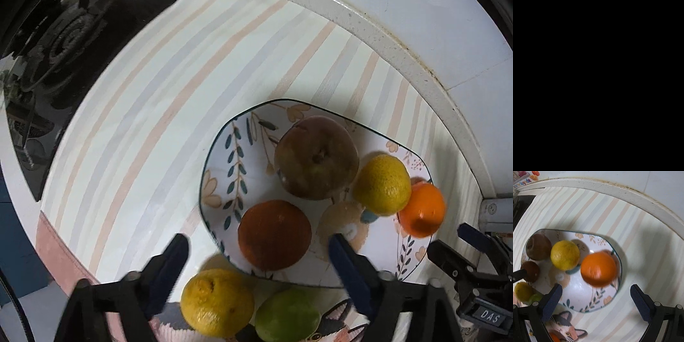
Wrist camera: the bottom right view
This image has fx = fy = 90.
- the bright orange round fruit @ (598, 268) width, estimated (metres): 0.06
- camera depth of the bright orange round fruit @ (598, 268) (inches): 5
